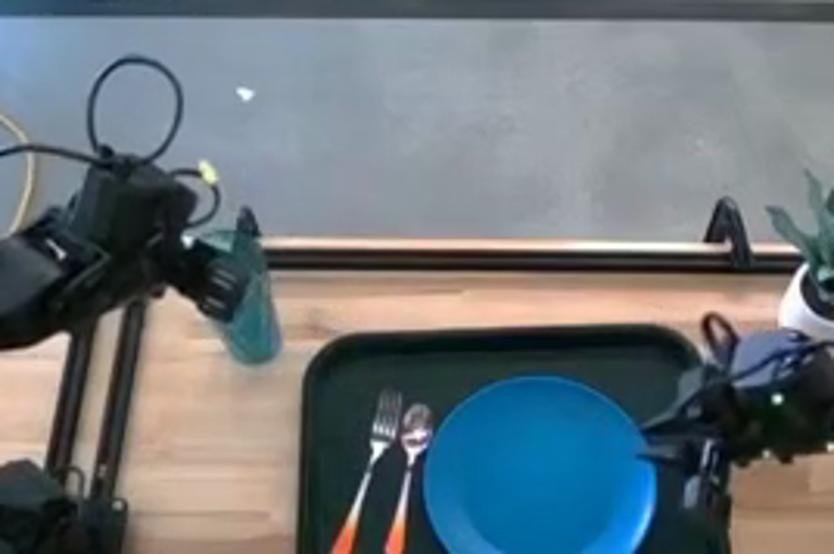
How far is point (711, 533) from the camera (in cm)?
88.3
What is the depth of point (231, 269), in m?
0.909
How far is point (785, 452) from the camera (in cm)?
85.6
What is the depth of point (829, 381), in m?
0.777
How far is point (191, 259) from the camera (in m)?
0.919
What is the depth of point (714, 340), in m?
0.929
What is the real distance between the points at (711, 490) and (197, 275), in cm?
50.5
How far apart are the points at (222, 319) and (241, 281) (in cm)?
4.1
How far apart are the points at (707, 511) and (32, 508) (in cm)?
60.0
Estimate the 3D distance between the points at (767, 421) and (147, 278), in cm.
54.9
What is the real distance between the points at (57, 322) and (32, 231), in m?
0.084
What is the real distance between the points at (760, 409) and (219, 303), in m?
0.497
